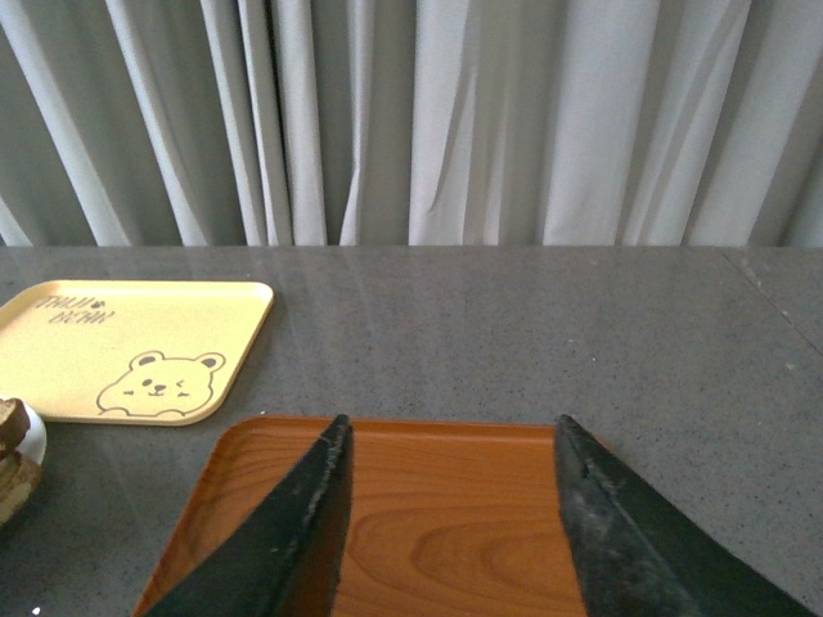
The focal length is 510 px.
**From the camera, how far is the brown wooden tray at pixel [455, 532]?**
Roughly 0.342 meters.

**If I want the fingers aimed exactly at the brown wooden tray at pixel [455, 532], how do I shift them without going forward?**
Move 0.021 meters to the right and 0.228 meters down.

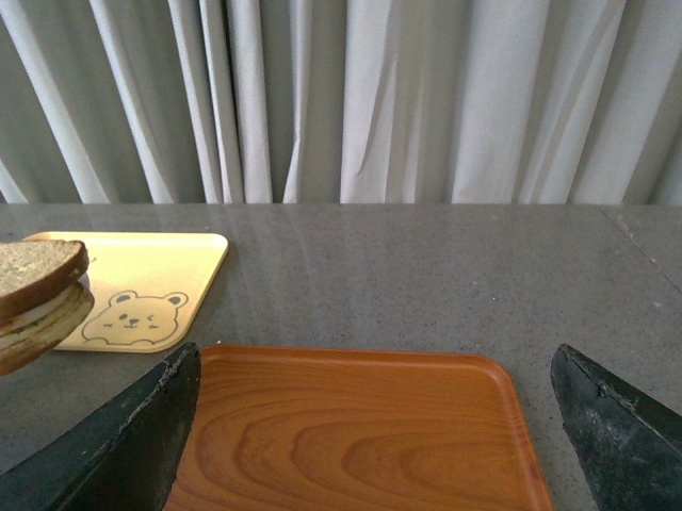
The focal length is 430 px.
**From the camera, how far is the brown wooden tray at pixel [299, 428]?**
Roughly 0.351 meters.

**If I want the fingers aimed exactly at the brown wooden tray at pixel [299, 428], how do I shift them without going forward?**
Move 0.043 meters to the left and 0.227 meters down.

